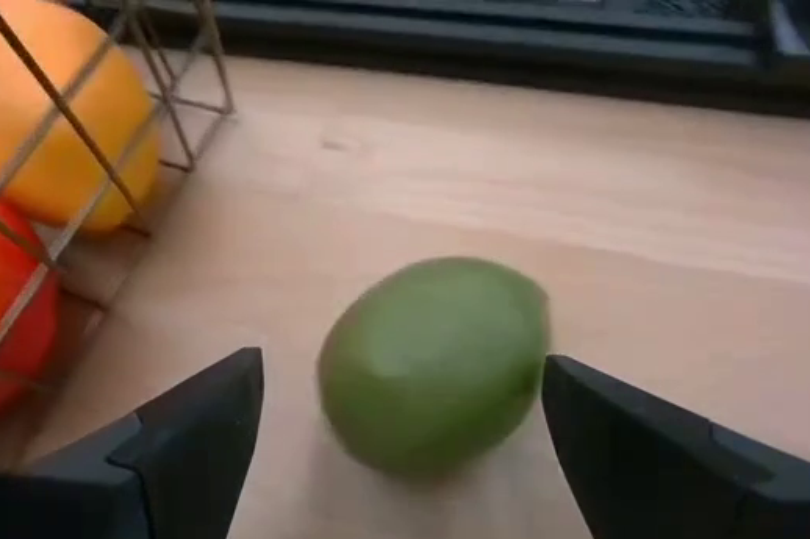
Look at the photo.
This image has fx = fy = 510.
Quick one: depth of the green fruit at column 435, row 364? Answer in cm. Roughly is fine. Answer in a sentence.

I'd say 11 centimetres.

